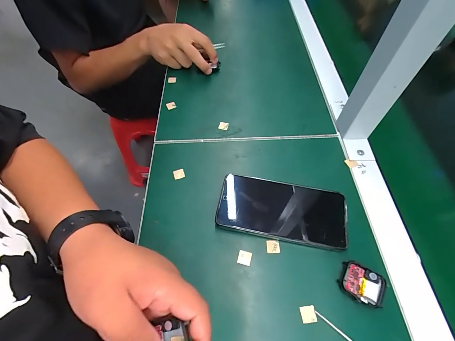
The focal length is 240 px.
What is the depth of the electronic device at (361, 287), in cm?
26.4
